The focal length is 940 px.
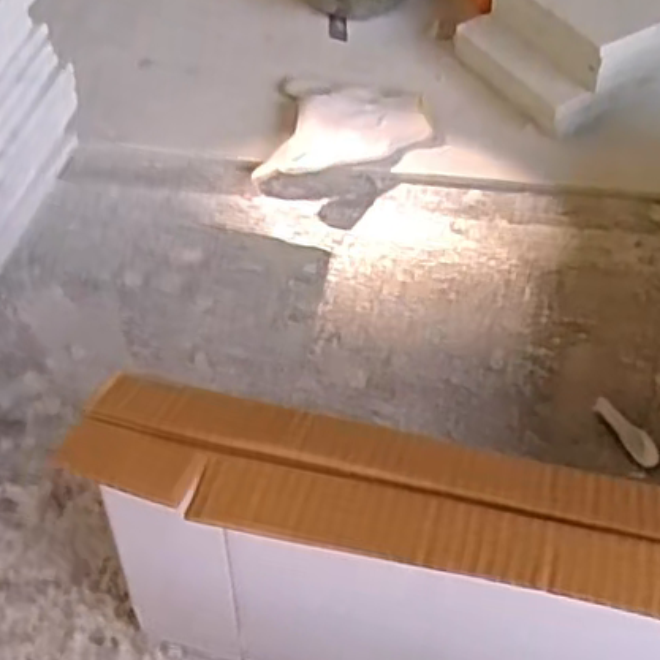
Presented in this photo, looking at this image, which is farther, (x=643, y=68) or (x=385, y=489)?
(x=643, y=68)

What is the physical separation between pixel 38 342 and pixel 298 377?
20.5 cm

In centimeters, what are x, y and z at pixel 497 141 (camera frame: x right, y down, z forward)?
(15.2, -17.1, 85.2)

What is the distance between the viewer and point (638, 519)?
404 millimetres

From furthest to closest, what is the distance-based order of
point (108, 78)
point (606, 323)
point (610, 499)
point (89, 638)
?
point (108, 78) > point (606, 323) > point (89, 638) > point (610, 499)

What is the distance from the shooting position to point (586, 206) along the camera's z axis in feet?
2.656

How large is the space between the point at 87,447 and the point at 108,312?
1.091 ft

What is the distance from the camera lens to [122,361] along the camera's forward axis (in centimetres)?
72.0

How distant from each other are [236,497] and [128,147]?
54.1 centimetres

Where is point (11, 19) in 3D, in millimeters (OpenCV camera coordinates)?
(-236, -230, 712)

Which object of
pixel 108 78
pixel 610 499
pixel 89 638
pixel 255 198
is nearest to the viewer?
pixel 610 499

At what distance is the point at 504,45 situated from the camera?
870 millimetres

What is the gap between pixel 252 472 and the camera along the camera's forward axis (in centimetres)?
43.0

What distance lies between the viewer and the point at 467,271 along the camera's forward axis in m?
0.767

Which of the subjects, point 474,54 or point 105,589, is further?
point 474,54

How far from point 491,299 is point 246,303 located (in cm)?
19.7

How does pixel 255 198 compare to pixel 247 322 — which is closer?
pixel 247 322

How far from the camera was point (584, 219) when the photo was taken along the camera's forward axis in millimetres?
801

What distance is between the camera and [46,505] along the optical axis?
643 millimetres

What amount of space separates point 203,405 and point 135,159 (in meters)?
0.464

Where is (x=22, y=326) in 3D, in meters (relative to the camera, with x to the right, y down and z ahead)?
(-0.240, -0.002, 0.744)

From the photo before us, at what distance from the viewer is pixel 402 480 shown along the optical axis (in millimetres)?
425

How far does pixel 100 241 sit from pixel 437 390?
1.049 ft
